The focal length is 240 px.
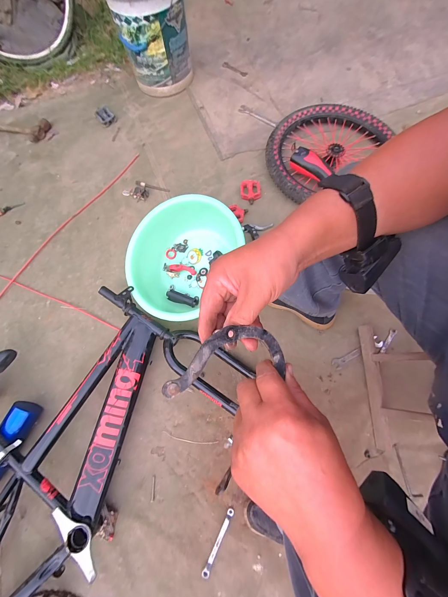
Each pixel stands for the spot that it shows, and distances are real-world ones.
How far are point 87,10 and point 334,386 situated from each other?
86.10 inches

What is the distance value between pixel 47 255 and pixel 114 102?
0.81 metres

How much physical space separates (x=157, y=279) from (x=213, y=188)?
451 millimetres

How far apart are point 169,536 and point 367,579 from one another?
62.2cm

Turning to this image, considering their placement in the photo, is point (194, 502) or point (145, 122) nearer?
point (194, 502)

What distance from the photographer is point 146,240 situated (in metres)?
0.75

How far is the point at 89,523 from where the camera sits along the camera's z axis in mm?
526

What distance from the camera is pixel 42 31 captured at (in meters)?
1.20

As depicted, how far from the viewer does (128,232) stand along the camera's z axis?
0.88 m

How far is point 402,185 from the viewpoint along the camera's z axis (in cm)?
23.0

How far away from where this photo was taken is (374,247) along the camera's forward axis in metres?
0.25

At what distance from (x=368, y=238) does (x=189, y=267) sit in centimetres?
59.1

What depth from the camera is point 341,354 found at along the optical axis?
70.3cm

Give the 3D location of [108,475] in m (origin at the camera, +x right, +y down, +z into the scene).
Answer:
(-0.270, 0.414, 0.563)

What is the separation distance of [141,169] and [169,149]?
16.9 centimetres

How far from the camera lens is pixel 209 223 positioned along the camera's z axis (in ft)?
2.54

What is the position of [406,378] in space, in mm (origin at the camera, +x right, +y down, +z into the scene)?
(526, 230, 695)

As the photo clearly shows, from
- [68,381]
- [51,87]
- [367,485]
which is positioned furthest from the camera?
[51,87]

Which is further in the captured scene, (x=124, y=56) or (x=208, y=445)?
(x=124, y=56)

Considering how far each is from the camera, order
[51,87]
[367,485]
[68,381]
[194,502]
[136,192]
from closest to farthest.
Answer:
1. [367,485]
2. [194,502]
3. [68,381]
4. [136,192]
5. [51,87]

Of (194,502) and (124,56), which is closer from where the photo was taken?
(194,502)

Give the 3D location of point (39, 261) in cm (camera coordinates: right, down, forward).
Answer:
(-64.6, -13.0, 84.5)

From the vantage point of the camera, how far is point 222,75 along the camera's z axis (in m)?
1.15
